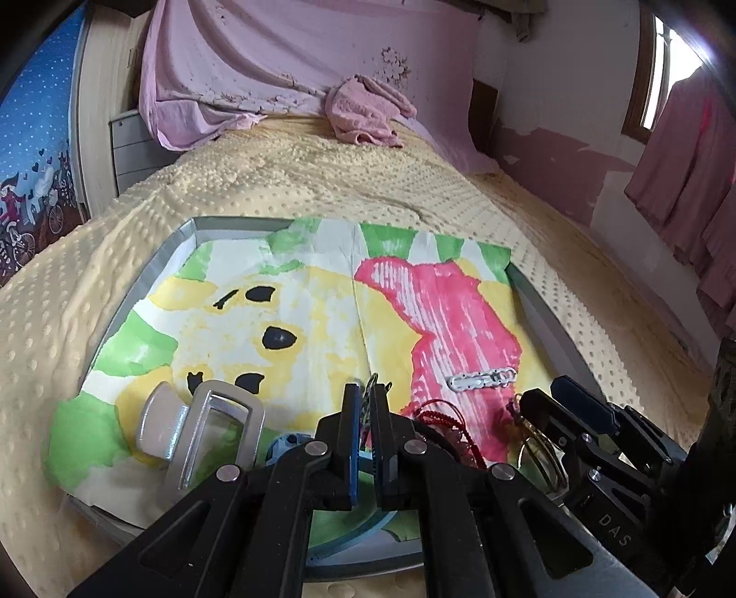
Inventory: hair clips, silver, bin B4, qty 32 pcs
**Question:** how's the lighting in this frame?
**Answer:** Daylight comes in from a bright, washed-out window at upper right, and the tray is lit well enough to see clearly.

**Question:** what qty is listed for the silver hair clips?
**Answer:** 32 pcs

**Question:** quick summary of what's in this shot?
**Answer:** A black gripper is over a grey tray lined with a painted paper sheet and holding a few small accessories, set on a bed with a bumpy pale yellow cover.

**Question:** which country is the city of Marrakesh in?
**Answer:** Morocco

**Question:** which one closer to camera, the dotted yellow blanket at (321, 183) or the painted paper sheet at (318, 312)?
**Answer:** the painted paper sheet

